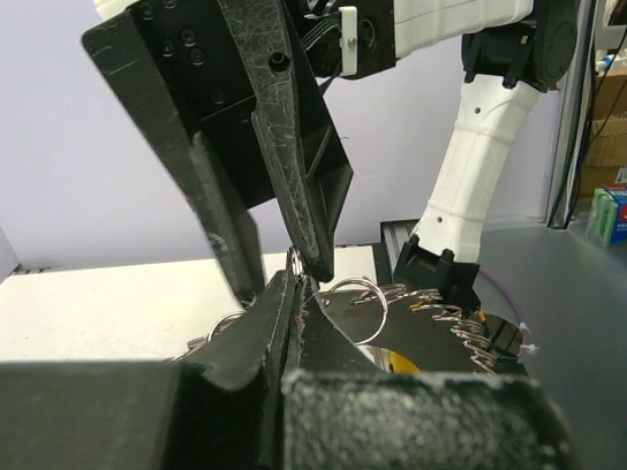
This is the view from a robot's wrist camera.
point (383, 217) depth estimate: 33 inches
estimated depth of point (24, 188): 33 inches
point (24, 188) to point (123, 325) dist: 14 inches
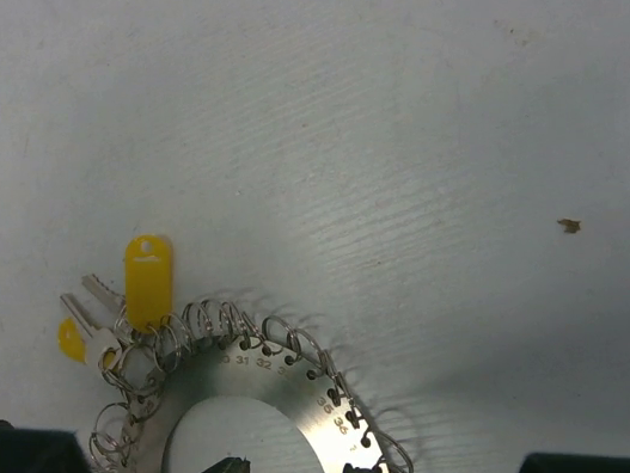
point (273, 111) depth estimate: 8 inches
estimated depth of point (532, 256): 6 inches
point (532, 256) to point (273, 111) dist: 5 inches
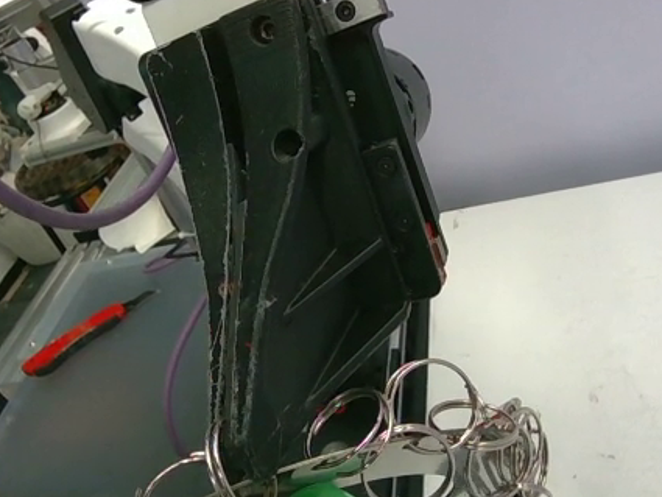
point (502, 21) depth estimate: 25 inches
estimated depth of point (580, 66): 26 inches
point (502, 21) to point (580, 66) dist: 4 inches
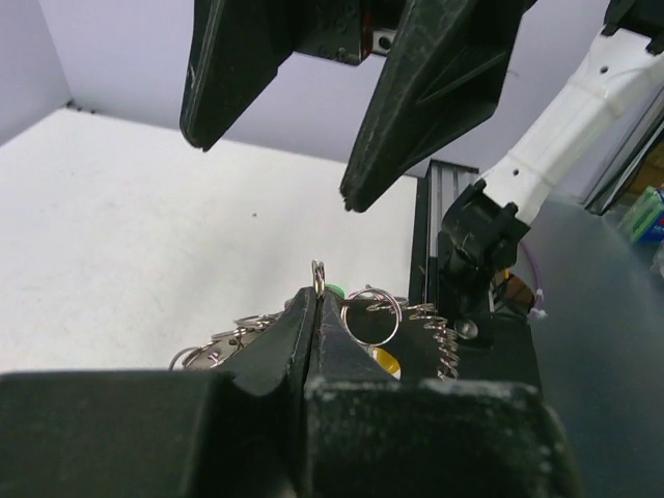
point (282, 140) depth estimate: 31 inches
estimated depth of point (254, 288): 21 inches
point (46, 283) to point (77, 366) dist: 5 inches
